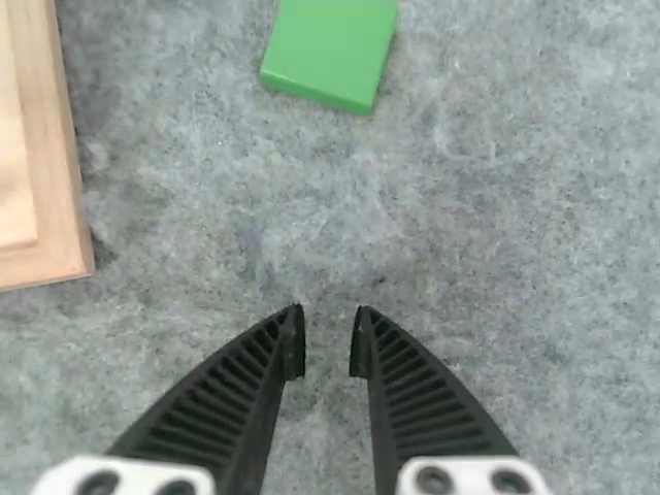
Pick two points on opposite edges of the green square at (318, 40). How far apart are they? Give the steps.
True span ≈ 3.6 cm
Endpoints: (272, 27), (386, 60)
Span in the image = √((386 - 272)² + (60 - 27)²) = 119 px
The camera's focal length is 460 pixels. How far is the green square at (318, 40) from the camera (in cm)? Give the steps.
Depth = focal length · true span / span in the image = 460 · 3.6 / 119 = 13.9 cm
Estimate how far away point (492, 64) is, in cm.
16.2
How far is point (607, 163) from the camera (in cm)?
16.6
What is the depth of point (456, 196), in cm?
15.6
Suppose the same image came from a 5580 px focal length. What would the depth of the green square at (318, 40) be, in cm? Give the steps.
Depth = focal length · true span / span in the image = 5580 · 3.6 / 119 = 168.8 cm
